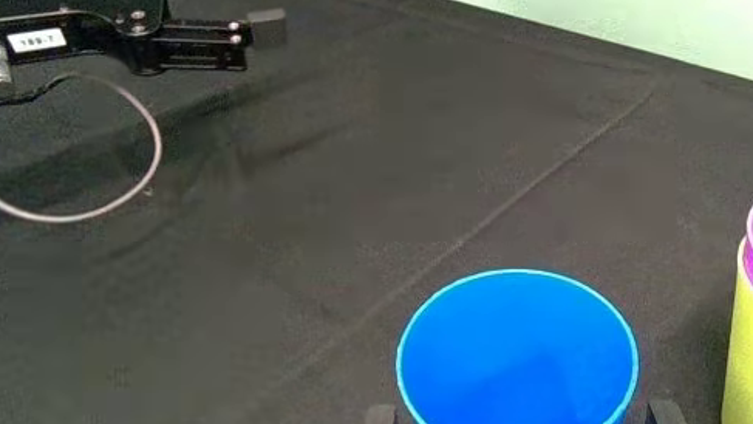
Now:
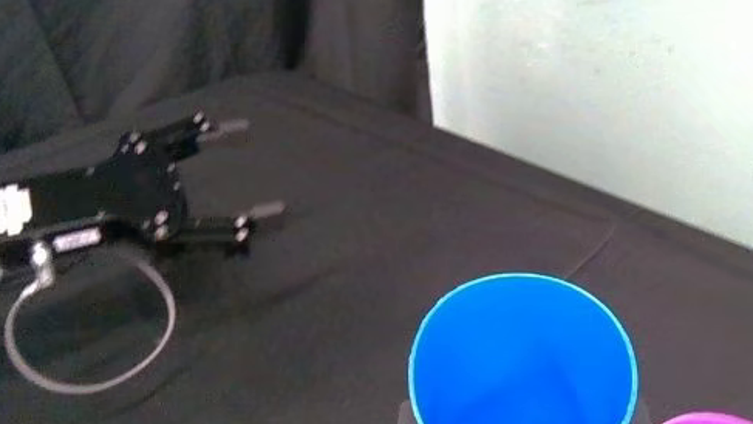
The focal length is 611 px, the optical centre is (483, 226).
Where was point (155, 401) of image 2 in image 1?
[143, 250]
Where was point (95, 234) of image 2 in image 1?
[59, 35]
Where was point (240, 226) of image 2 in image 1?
[234, 30]
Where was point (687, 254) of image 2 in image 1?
[743, 103]
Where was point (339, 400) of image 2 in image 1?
[354, 244]
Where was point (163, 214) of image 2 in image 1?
[139, 12]
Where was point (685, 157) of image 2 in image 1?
[722, 41]
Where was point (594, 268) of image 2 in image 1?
[641, 116]
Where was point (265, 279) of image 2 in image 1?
[266, 136]
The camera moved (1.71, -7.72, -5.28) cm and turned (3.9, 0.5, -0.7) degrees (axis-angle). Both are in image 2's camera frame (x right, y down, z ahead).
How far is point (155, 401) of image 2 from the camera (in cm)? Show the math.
In image 1: (143, 250)
Lens distortion: small
Corrected for the turn = (143, 250) rotated by (-3.9, -0.5, 0.7) degrees = (134, 288)
Shift in y = 288 - 401 = -113 px
Pixels from centre = 288 - 226 = 62 px
Depth = (focal length * move down - pixels from centre * move ahead) / shift = (611 * (-7.72) - 62 * (-5.28)) / (-113) = (-4716.92 - (-327.36)) / (-113) = -4389.56 / (-113) = 38.8 cm
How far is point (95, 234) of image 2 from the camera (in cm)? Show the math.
In image 1: (59, 35)
Lens distortion: small
Corrected for the turn = (59, 35) rotated by (-3.9, -0.5, 0.7) degrees = (61, 74)
Shift in y = 74 - 234 = -160 px
Pixels from centre = 74 - 226 = -152 px
Depth = (focal length * move down - pixels from centre * move ahead) / shift = (611 * (-7.72) - (-152) * (-5.28)) / (-160) = (-4716.92 - 802.56) / (-160) = -5519.48 / (-160) = 34.5 cm
